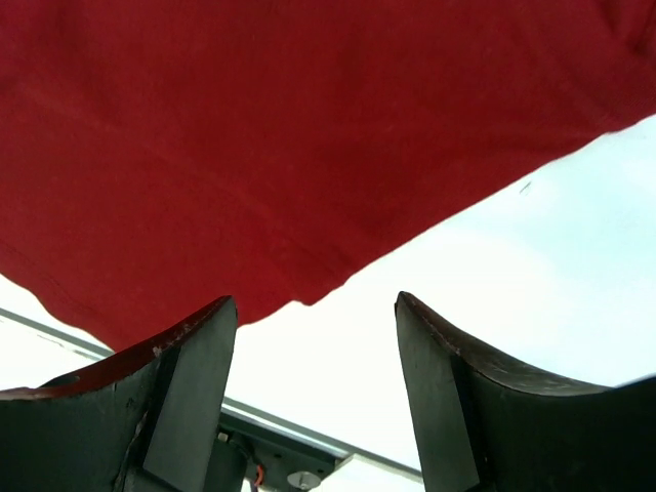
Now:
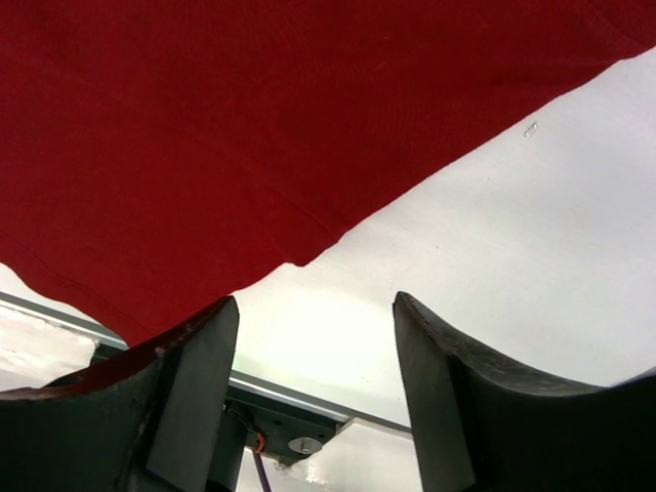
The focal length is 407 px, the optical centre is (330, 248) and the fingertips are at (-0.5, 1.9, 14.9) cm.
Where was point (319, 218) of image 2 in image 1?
[327, 261]
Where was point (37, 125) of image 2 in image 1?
[73, 167]
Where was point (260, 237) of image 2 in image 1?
[271, 276]
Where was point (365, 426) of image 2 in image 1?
[364, 463]
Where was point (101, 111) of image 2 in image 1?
[133, 158]
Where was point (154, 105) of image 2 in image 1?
[181, 155]
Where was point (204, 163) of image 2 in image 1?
[223, 208]
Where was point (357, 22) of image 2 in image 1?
[368, 90]
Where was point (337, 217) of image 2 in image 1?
[344, 261]
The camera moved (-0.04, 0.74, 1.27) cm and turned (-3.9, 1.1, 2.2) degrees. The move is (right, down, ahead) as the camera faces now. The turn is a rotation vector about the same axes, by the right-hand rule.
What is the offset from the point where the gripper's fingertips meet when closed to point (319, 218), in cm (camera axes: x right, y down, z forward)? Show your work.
Match in image 1: (327, 261)
Lens distortion: small
With the camera's turn undone = (327, 261) rotated by (3.9, -1.1, -2.2) degrees = (319, 234)
Shift in y = 234 − 218 = 16 px
Pixels from centre = 234 − 248 = -14 px
Depth = (focal length × move down − pixels from centre × move ahead) / shift = (407 × 0.74 − (-14) × 1.27) / 16 = (301.18 − (-17.78)) / 16 = 318.96 / 16 = 19.9 cm
Right of the camera = (x − centre x) × depth / focal length = (319 − 330) × 19.9 / 407 = -0.5 cm
Down from the camera = (y − centre y) × depth / focal length = (218 − 248) × 19.9 / 407 = -1.5 cm
Offset = (right, down, depth) − fingertips = (-0.5, -1.5, 19.9) − (-0.5, 1.9, 14.9) = (0.0, -3.4, 5.0) cm
Between the fingers? no
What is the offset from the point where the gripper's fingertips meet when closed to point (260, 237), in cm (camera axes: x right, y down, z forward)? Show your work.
Match in image 1: (271, 276)
Lens distortion: small
With the camera's turn undone = (271, 276) rotated by (3.9, -1.1, -2.2) degrees = (264, 251)
Shift in y = 251 − 237 = 14 px
Pixels from centre = 251 − 248 = 3 px
Depth = (focal length × move down − pixels from centre × move ahead) / shift = (407 × 0.74 − 3 × 1.27) / 14 = (301.18 − 3.81) / 14 = 297.37 / 14 = 21.2 cm
Right of the camera = (x − centre x) × depth / focal length = (260 − 330) × 21.2 / 407 = -3.6 cm
Down from the camera = (y − centre y) × depth / focal length = (237 − 248) × 21.2 / 407 = -0.6 cm
Offset = (right, down, depth) − fingertips = (-3.6, -0.6, 21.2) − (-0.5, 1.9, 14.9) = (-3.1, -2.5, 6.3) cm
Between the fingers? no
